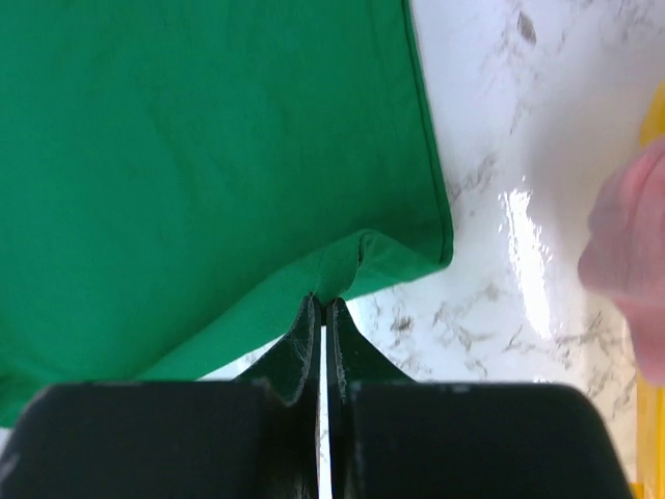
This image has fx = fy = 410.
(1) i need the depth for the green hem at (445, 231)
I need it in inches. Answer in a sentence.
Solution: The camera is 7.9 inches from the green hem at (445, 231).
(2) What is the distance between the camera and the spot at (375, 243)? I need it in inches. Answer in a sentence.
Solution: The depth is 7.2 inches.
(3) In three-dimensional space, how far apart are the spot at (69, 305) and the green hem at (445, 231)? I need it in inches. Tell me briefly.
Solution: approx 10.7 inches
